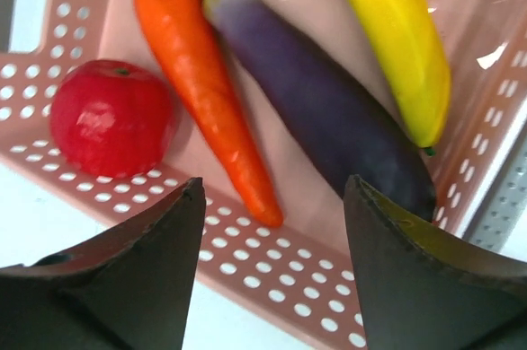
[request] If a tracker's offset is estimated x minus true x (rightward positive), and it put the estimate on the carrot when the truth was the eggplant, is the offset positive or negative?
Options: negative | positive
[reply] negative
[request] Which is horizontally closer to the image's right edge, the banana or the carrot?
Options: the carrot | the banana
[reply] the banana
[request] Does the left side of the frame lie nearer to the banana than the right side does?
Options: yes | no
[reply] no
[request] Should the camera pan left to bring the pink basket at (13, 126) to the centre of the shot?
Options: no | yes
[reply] yes
